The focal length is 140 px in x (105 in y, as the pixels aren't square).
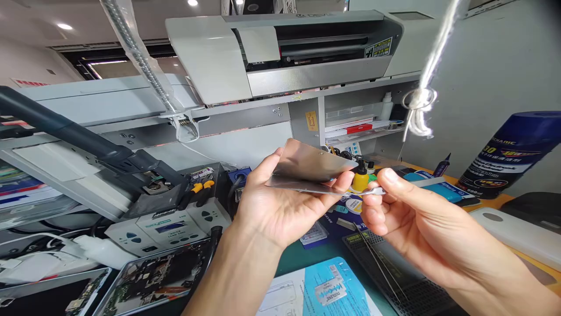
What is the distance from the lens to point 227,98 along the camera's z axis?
0.817 feet

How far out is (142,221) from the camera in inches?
10.29

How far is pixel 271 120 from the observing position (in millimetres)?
479

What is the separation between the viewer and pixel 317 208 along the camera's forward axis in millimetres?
150

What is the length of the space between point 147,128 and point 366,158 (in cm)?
74.3

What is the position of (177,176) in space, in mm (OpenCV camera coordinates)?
(-239, 59, 331)

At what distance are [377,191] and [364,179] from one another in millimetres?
291

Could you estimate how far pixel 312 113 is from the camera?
35.1 cm

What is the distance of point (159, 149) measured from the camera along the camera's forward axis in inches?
18.61

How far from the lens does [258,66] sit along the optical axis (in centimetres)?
27.1

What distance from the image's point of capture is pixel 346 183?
0.142 metres

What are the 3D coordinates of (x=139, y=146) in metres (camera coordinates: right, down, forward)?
(-0.405, -0.043, 0.408)

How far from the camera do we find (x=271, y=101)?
279 mm

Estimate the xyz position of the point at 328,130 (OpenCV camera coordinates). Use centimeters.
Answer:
(13.0, -9.5, 36.1)
